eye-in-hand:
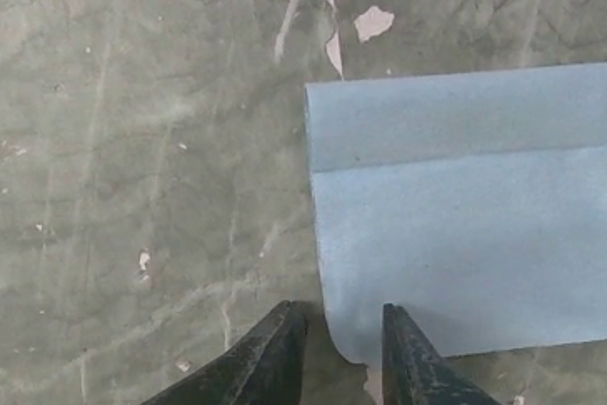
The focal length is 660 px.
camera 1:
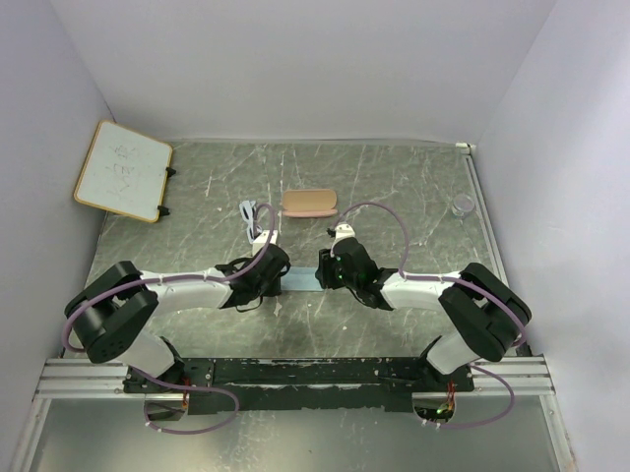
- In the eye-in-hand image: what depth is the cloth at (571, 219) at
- 6.3 in
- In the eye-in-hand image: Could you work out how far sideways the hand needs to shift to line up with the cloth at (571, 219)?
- Right by 1.9 in
